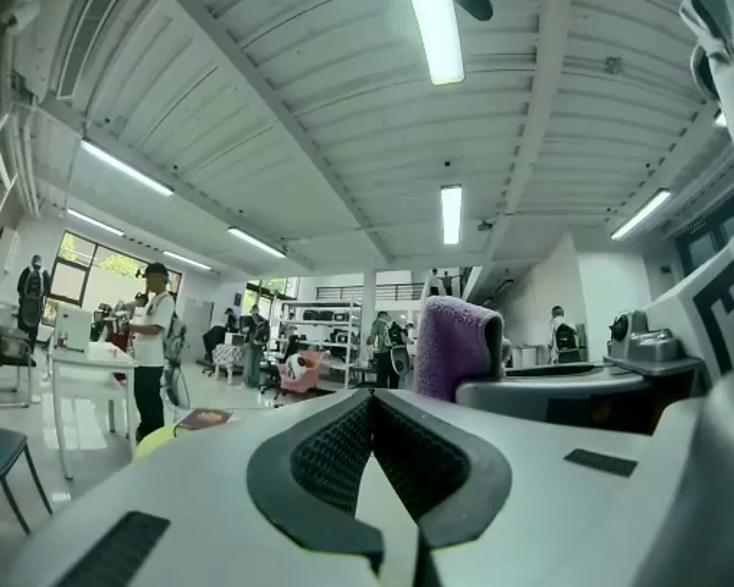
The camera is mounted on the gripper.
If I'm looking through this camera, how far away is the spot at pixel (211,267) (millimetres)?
4784
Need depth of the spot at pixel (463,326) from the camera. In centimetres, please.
13.5
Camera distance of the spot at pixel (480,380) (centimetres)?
11.7
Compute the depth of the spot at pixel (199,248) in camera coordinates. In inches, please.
166.0
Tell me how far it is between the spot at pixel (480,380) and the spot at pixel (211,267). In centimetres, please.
617.1
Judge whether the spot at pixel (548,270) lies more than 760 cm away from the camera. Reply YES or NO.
NO
